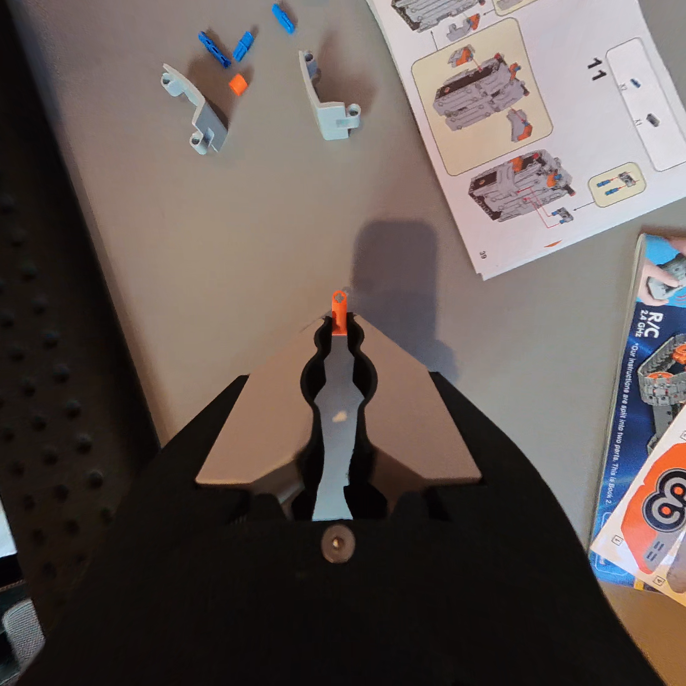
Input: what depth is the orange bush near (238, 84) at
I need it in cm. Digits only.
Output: 17.1
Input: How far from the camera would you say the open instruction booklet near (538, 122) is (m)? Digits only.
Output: 0.157
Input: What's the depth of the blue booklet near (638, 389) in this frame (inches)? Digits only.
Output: 6.0
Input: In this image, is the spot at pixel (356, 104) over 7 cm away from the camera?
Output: Yes
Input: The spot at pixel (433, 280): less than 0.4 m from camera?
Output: Yes
